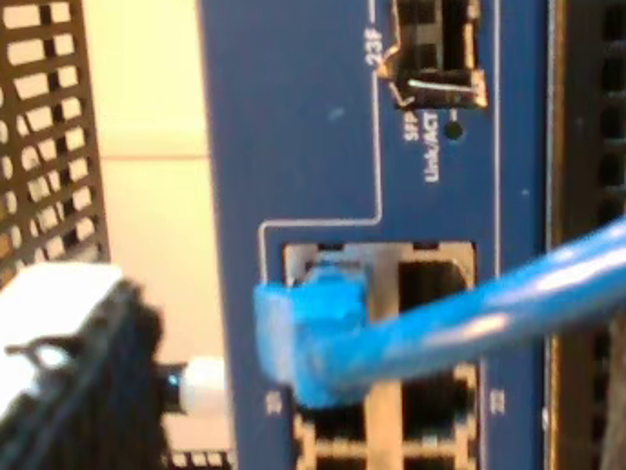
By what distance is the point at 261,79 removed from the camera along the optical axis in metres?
0.145

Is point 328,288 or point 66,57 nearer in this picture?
point 328,288

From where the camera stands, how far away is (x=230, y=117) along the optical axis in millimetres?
147

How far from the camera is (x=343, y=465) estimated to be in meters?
0.162

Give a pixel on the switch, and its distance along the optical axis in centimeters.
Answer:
(361, 82), 14.3 centimeters

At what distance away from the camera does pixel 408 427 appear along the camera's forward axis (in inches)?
6.12

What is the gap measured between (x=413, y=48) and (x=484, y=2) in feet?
0.034

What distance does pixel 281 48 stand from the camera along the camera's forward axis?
144 millimetres

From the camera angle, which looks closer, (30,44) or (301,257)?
(301,257)

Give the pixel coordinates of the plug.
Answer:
[304,332]

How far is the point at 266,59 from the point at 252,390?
0.047 meters

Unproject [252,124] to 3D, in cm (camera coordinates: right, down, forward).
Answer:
(-0.8, -1.4, 14.7)

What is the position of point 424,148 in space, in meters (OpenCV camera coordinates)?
(0.015, -0.011, 0.144)

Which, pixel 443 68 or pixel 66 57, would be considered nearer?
pixel 443 68

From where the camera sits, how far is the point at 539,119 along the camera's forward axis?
142mm

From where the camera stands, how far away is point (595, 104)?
0.130m

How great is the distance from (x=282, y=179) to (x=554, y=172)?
36mm

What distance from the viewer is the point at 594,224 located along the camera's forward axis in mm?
133
